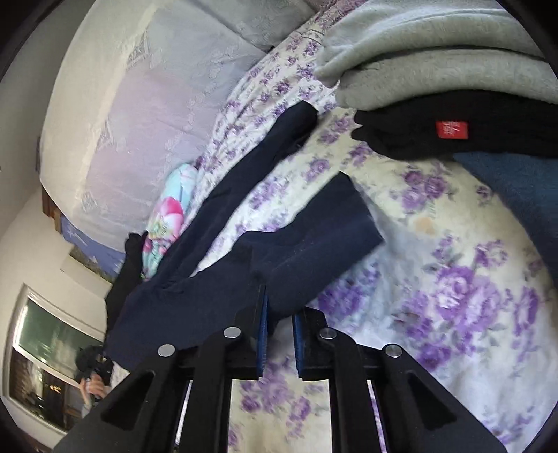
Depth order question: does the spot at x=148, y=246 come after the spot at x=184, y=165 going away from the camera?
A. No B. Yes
A
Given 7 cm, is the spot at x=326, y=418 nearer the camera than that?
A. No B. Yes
A
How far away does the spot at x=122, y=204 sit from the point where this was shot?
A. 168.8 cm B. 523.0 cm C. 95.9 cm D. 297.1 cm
C
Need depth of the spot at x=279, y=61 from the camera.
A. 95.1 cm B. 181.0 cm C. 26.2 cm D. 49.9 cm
D
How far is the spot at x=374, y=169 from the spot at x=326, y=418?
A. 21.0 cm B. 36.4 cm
A
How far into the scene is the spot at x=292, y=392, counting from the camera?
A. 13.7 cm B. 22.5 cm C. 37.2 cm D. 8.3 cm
A
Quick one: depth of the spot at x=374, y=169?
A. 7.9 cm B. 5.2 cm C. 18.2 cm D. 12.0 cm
C
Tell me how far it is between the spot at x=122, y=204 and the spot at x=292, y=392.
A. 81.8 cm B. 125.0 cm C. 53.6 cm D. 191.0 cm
B
